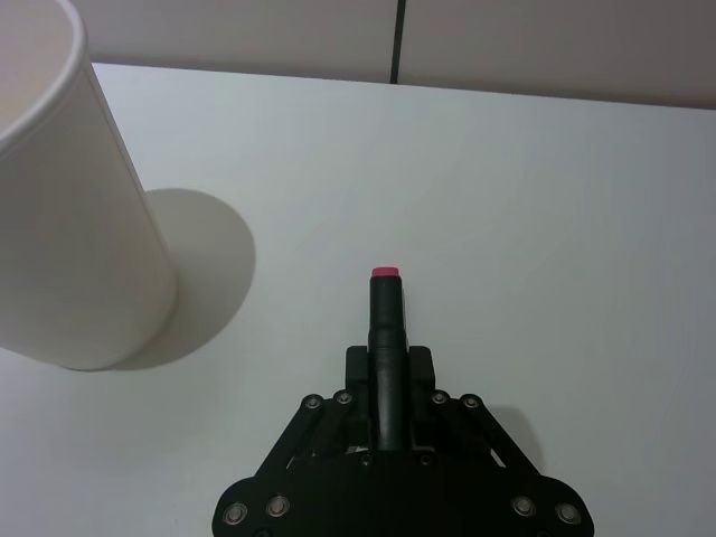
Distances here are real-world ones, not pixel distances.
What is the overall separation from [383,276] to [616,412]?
100mm

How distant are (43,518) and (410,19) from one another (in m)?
0.27

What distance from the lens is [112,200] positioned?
0.12m

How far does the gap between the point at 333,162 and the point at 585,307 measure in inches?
5.22

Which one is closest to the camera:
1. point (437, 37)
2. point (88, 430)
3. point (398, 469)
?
point (398, 469)

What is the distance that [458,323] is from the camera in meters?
0.18

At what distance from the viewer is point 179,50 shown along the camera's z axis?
26.7 centimetres

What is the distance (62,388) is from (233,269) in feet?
0.25

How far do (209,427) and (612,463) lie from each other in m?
0.14

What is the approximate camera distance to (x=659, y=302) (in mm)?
185

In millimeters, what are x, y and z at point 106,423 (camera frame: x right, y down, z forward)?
(-90, 55, 154)

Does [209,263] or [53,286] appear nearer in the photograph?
[53,286]

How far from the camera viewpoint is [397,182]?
0.701 feet

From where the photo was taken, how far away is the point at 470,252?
19.5 cm

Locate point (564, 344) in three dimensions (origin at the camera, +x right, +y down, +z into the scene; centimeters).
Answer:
(8.1, 3.0, 17.4)

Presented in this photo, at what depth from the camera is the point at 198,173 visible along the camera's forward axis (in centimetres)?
21.4

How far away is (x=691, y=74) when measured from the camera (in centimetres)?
25.1

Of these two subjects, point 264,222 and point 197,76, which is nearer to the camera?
point 264,222

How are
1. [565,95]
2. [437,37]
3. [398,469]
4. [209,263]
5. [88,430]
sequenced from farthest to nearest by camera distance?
[565,95], [437,37], [209,263], [88,430], [398,469]

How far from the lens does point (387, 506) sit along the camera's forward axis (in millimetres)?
105

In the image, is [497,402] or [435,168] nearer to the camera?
[497,402]

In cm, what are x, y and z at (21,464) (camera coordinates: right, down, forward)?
(-11.4, 6.6, 14.7)

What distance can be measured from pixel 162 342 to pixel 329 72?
0.626 ft
